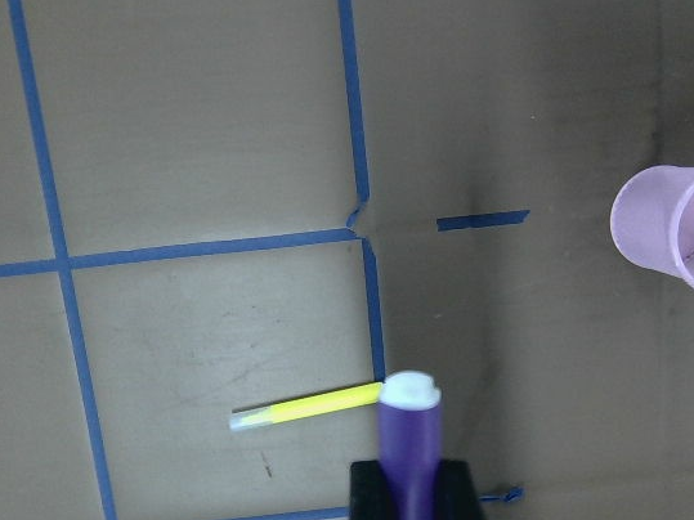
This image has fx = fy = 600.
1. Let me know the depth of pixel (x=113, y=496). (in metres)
0.509
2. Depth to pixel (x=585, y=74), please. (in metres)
0.453
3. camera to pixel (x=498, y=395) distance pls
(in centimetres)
49.3
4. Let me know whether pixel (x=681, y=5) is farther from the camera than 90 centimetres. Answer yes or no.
No
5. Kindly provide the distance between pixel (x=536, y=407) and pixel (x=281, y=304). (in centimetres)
23.1
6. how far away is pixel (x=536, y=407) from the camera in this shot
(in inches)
19.5
